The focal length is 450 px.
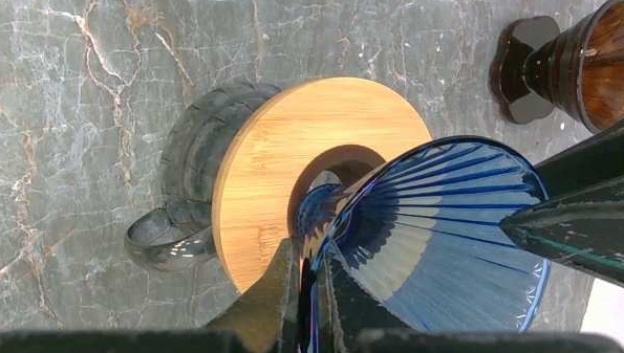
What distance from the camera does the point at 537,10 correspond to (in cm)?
41.4

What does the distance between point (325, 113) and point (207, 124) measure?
0.330 feet

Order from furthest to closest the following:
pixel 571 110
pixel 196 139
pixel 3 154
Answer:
1. pixel 571 110
2. pixel 196 139
3. pixel 3 154

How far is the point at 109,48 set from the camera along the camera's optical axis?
0.25 m

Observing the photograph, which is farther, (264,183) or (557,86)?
(557,86)

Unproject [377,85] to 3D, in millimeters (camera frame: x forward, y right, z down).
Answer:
(207, 29, -41)

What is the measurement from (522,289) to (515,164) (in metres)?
0.05

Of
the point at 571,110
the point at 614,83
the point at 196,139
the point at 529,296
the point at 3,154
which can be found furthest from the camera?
the point at 614,83

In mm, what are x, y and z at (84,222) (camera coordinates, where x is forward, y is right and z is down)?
(255, -129, 26)

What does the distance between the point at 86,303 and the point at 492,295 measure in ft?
0.73

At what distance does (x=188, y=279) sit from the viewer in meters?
0.29

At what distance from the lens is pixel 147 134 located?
0.26 meters

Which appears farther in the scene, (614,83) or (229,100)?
(614,83)

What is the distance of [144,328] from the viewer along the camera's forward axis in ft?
0.92

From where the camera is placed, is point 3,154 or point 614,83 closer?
point 3,154

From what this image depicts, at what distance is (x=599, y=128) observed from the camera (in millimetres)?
359

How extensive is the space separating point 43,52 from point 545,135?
0.43m

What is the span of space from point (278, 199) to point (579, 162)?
0.366ft

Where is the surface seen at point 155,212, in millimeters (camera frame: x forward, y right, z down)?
(271, -93, 22)

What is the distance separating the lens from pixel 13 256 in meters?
0.24

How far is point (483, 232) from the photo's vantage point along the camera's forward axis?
0.528ft

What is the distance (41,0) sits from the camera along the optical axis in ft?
0.75
